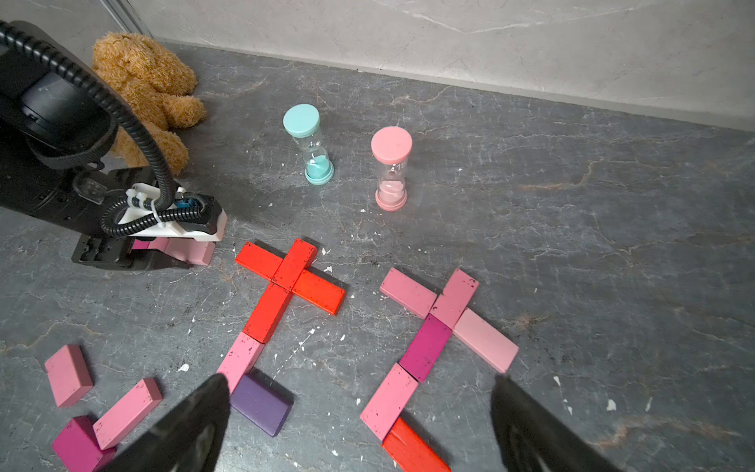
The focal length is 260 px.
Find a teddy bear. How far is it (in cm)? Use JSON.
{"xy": [145, 72], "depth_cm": 45.3}
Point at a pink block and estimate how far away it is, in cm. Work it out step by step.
Position in the image: (132, 408)
Edges: (117, 402), (137, 424)
Size in pixels = sqrt((137 - 117)**2 + (424 - 402)**2) = 30 px
True size ~ 3.2 cm
Distance from the camera = focal length * true size / size in pixels = 260 * 3.2 / 30 = 27.7 cm
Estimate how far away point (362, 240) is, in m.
0.349
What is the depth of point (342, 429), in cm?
26.6
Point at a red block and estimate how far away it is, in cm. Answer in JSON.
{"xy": [266, 317], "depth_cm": 30.6}
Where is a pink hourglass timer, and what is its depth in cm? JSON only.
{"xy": [391, 140], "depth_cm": 28.5}
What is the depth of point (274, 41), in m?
0.549
